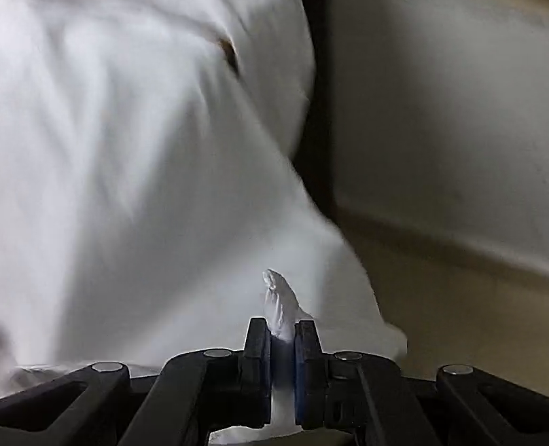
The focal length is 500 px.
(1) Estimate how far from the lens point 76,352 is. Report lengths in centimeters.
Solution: 26.8
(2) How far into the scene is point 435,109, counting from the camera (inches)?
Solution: 26.7
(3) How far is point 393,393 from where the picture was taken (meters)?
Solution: 0.081
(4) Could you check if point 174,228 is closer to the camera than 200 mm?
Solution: no
